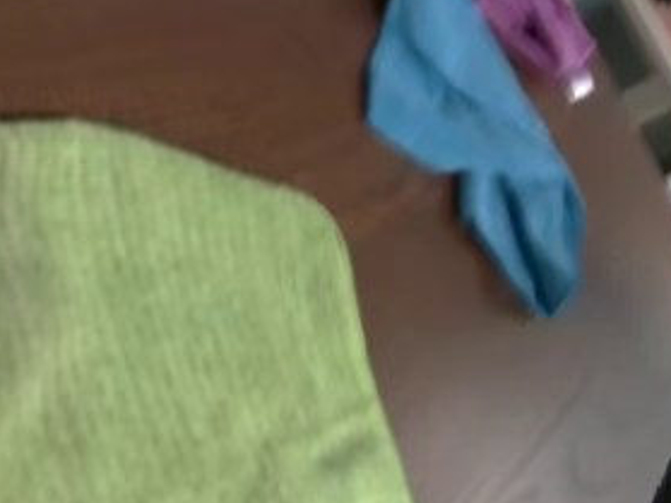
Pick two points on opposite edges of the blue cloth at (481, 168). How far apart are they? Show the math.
True size: about 23.2 cm
Edges: (390, 4), (559, 307)
Apparent size = sqrt((559 - 390)^2 + (307 - 4)^2) = 347 px
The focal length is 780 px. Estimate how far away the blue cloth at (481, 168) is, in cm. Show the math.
Depth = focal length * true size / apparent size = 780 * 23.2 / 347 = 52.1 cm
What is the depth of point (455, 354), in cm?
44.6
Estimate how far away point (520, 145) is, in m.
0.546
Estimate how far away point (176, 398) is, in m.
0.297
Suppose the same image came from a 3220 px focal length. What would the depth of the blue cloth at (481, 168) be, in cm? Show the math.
Depth = focal length * true size / apparent size = 3220 * 23.2 / 347 = 215.3 cm
